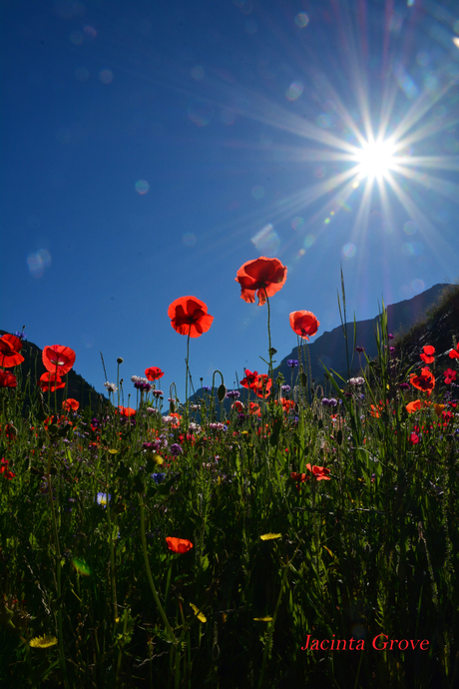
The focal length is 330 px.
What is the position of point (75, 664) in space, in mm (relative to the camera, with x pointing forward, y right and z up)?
(832, -386, -801)

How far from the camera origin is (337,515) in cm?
109

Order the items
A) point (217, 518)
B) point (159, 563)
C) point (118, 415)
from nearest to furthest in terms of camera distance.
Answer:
point (159, 563) < point (217, 518) < point (118, 415)

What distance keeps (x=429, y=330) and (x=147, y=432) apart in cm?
1252

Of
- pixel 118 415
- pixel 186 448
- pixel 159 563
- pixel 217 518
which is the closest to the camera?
pixel 159 563

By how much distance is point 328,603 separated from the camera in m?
1.10

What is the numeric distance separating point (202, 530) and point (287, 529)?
0.47 meters

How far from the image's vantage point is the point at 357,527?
106 centimetres

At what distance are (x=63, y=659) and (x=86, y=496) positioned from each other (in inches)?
40.0

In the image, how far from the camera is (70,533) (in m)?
1.63

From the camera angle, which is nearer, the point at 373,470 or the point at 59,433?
the point at 59,433

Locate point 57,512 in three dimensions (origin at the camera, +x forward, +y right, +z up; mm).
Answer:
(1297, -672, -657)

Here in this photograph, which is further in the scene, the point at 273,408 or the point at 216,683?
the point at 273,408

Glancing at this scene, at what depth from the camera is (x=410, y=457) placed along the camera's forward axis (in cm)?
153

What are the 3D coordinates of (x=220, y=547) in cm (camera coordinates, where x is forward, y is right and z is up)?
(151, -4, -92)

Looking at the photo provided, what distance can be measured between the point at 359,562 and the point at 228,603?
1.60ft

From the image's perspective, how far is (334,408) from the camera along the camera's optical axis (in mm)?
4332

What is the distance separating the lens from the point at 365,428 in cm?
236

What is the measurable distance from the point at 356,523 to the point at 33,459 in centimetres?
194

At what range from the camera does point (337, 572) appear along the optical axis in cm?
129

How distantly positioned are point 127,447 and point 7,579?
69 centimetres

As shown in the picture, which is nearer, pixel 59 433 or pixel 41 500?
pixel 59 433

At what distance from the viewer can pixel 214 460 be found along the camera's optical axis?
7.56 feet
